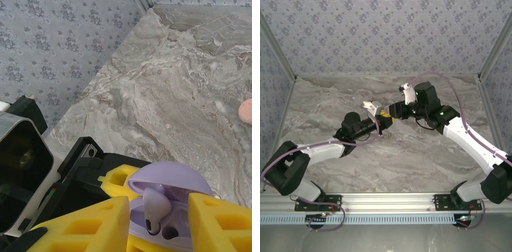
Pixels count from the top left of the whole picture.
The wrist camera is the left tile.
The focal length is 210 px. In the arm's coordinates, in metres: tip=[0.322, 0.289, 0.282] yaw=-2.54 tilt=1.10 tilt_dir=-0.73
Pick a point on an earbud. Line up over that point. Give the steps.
Earbud: at (155, 205)
Where the gripper would land: (173, 210)
Gap right in the image ≈ -0.007 m
Gap up in the image ≈ 0.002 m
Image right, in the arm's axes = (cos(yaw), sin(yaw)) = (cos(-2.54), sin(-2.54)) = (-0.824, -0.566)
Image up, in the arm's axes = (-sin(yaw), cos(yaw)) = (0.566, -0.824)
Move = gap right × image right + gap up × image up = -0.007 × (-0.824, -0.566) + 0.002 × (0.566, -0.824) = (0.007, 0.002) m
Target = tip + move = (0.322, 0.289) + (0.007, 0.002) = (0.329, 0.291) m
Length of the move = √(0.007² + 0.002²) = 0.007 m
Lined up to begin with (within 0.02 m)? 0.007 < 0.02, so yes
